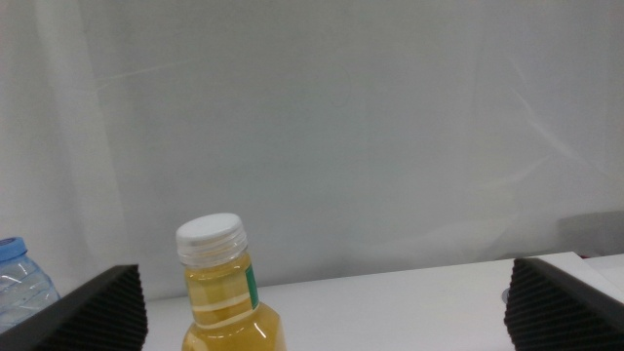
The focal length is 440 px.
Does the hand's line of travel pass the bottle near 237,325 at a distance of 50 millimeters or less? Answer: No.
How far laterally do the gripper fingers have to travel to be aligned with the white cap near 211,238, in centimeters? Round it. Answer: Left: 6 centimeters.
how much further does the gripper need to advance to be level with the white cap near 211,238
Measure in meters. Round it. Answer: 0.11 meters.
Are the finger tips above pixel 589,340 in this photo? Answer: Yes.
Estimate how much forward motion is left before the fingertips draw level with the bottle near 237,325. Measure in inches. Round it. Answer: 4 inches.
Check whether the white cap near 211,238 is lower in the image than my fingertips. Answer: No.
